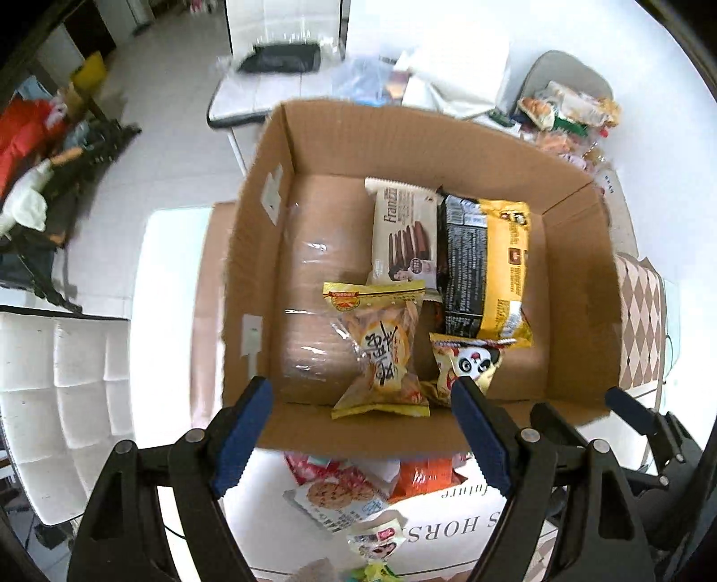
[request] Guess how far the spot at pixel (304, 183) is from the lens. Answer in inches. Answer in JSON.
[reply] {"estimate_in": 10.9}
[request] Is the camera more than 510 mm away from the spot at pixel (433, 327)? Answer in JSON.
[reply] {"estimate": false}
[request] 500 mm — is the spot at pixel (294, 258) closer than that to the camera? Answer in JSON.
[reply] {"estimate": true}
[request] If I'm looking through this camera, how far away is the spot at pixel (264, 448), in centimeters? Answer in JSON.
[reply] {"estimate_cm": 14.1}
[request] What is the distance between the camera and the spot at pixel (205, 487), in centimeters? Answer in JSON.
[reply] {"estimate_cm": 4.9}
